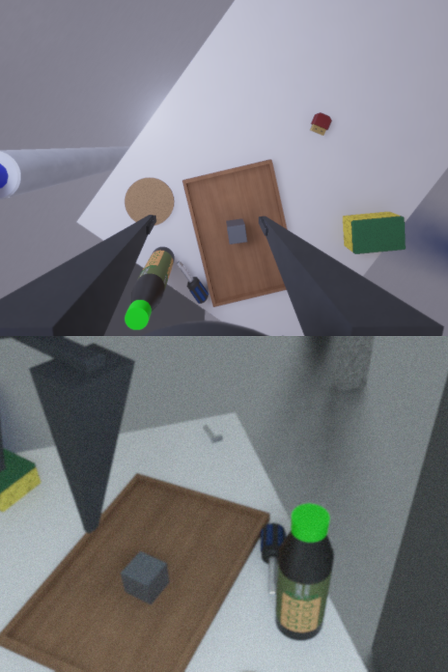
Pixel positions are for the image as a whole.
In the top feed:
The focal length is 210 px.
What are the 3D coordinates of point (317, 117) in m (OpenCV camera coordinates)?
(0.171, -0.095, 0.387)

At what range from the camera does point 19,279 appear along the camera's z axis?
3.902 feet

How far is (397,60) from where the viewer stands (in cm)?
39.6

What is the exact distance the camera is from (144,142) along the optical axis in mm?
385

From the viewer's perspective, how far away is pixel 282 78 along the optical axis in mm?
387

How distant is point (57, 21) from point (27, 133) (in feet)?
2.087

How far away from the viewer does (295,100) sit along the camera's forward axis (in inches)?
15.48

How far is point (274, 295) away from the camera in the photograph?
1.433ft

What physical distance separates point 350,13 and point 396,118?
0.217m

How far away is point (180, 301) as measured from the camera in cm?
90.5

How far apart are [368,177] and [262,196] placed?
0.211 metres

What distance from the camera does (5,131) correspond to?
108.7cm

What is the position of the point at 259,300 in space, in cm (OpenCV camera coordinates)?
(6.8, 26.3, 43.6)

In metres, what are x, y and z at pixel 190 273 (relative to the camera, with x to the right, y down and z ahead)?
(-0.068, 0.207, 0.420)

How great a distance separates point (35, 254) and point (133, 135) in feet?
2.919

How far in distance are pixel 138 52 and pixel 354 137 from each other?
1.146 metres

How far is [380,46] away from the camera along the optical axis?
39.1 cm
